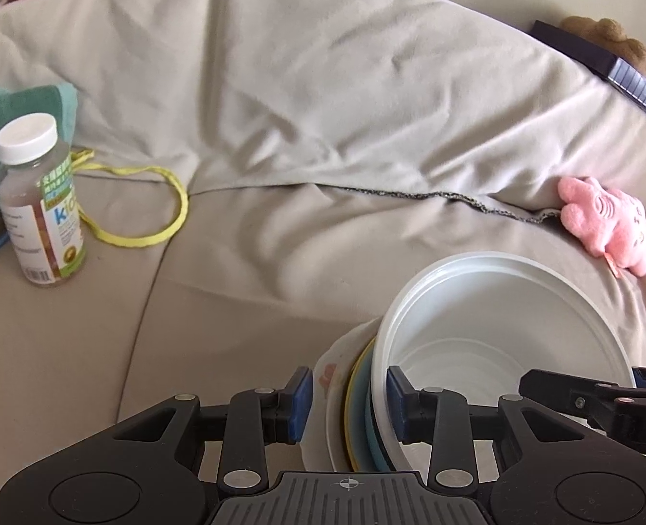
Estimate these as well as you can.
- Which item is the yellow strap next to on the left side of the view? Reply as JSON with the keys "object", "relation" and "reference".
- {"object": "yellow strap", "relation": "next to", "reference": "bottle"}
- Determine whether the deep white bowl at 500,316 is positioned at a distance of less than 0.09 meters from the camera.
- no
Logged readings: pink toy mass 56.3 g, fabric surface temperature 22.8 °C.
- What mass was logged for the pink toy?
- The logged mass of the pink toy is 56.3 g.
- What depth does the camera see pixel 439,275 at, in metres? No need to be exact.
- 0.16 meters
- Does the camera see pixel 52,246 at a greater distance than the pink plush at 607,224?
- no
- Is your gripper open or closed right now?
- It is open.
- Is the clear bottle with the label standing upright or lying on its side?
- The bottle is standing upright.
